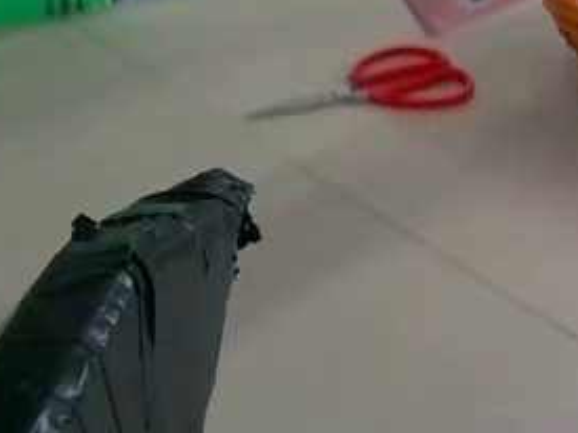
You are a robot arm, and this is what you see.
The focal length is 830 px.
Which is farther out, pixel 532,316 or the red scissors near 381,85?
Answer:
The red scissors near 381,85.
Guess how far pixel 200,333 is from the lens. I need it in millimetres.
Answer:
89 mm.
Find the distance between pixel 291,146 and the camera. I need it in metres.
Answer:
0.485 m.
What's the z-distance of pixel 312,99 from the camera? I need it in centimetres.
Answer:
53.4 cm.
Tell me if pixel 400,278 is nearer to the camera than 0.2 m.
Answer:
No.
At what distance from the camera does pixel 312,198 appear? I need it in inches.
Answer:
17.3 in.
